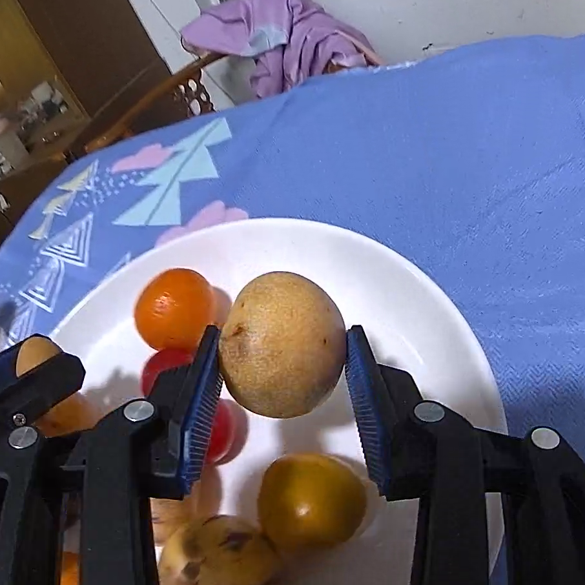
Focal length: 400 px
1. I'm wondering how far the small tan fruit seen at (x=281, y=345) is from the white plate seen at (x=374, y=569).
approx. 9.4 centimetres
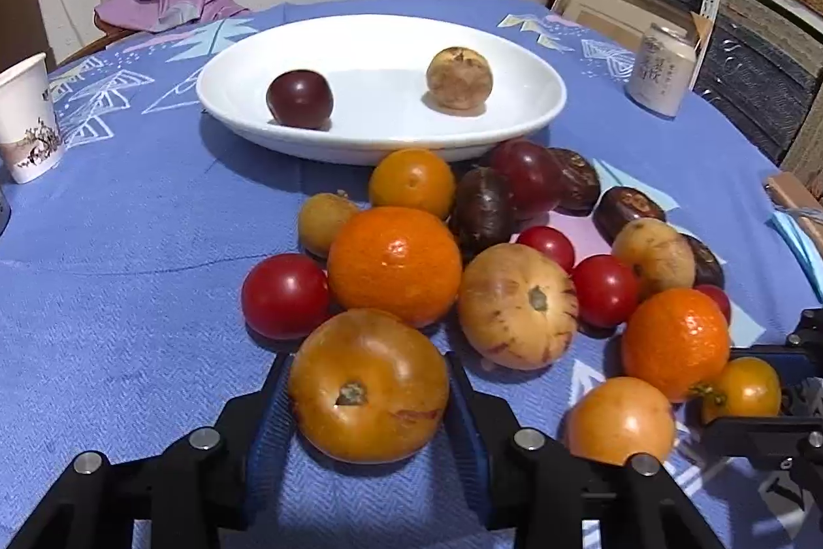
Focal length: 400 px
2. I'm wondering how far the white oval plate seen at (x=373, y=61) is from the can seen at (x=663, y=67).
approx. 29.0 centimetres
